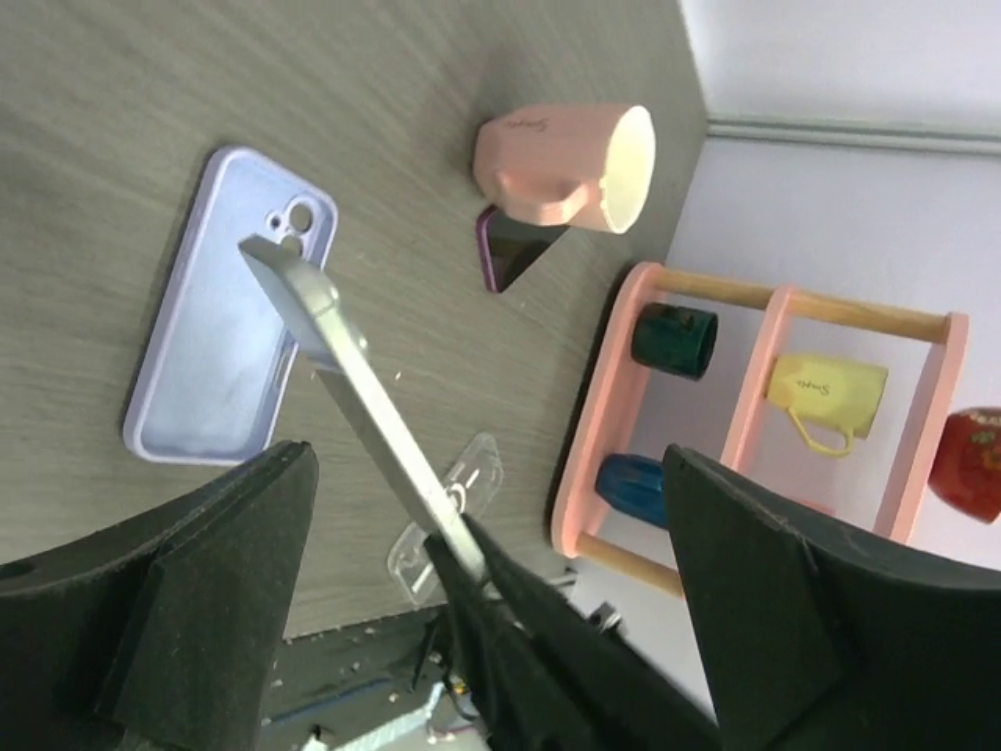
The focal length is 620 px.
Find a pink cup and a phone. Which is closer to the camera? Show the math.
Pink cup: at (554, 163), depth: about 39.4 cm
Phone: at (221, 351), depth: about 30.4 cm
Depths: 30.4 < 39.4
Closer to the camera: phone
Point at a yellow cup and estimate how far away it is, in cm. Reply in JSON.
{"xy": [829, 391], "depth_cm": 65.8}
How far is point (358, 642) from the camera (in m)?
0.479
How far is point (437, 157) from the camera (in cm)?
41.0
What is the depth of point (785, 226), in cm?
89.2
